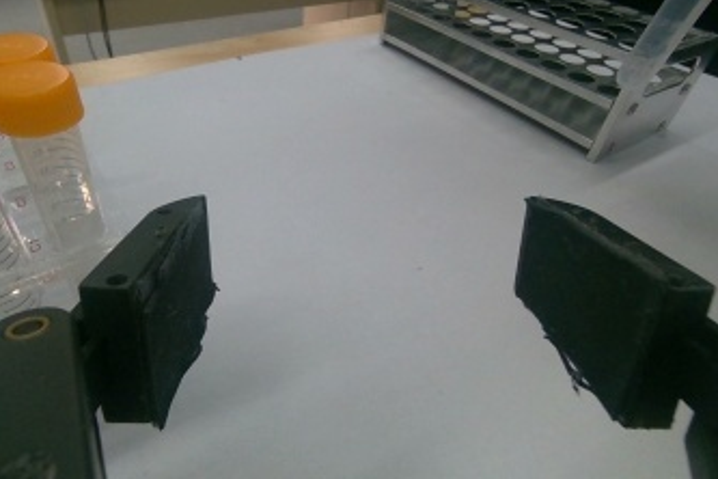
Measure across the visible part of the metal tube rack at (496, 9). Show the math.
Physical size ≈ 25.1 cm
Opposite edges: (387, 14), (677, 105)
Size in pixels = sqrt((677 - 387)^2 + (105 - 14)^2) = 304 px
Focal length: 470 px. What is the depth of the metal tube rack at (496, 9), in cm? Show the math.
Depth = focal length * physical size / size in pixels = 470 * 25.1 / 304 = 38.8 cm
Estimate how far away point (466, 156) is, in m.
0.32
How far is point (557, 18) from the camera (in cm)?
33.2
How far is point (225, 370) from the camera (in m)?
0.19
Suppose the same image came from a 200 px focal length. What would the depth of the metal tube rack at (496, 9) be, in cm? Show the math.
Depth = focal length * physical size / size in pixels = 200 * 25.1 / 304 = 16.5 cm
